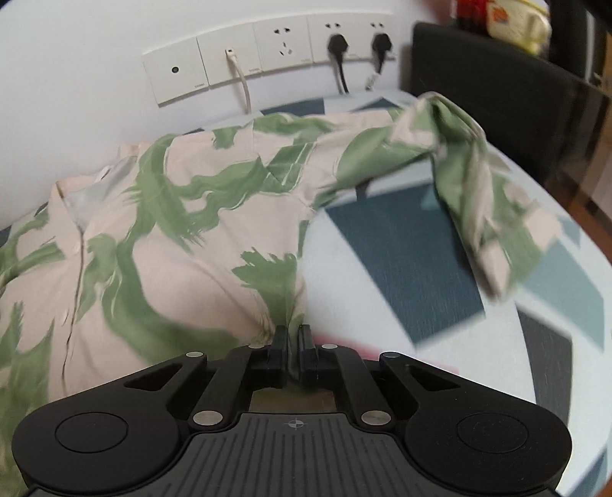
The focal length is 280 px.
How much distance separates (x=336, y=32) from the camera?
353mm

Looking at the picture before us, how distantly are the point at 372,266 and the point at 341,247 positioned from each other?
0.028 meters

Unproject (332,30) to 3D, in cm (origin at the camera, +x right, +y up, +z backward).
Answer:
(6.7, 39.0, -34.9)

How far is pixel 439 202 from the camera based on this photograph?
0.223m

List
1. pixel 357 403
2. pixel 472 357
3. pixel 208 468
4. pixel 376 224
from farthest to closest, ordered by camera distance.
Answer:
1. pixel 376 224
2. pixel 472 357
3. pixel 357 403
4. pixel 208 468

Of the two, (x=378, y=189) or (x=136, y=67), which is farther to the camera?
(x=136, y=67)

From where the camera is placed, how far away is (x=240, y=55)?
351 mm

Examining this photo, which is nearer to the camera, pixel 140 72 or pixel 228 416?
pixel 228 416

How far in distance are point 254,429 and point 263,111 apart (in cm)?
46.4

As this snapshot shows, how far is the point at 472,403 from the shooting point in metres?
0.054

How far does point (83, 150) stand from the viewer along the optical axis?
37.0 cm

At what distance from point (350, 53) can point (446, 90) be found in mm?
175

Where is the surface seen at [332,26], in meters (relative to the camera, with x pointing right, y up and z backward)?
(0.068, 0.394, -0.344)

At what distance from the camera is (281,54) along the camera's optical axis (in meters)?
0.366

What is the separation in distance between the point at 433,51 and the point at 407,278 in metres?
0.413

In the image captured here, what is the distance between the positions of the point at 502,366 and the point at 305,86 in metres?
0.480

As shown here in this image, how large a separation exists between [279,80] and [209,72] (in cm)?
11.7

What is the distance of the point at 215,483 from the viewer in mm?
36

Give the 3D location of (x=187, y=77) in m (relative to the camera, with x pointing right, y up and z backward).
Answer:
(-0.162, 0.295, -0.352)

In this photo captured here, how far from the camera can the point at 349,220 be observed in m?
0.224

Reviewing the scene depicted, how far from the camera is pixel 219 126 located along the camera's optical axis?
0.400 m

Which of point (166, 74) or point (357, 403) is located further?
point (166, 74)

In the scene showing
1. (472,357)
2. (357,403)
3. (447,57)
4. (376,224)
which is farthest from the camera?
(447,57)
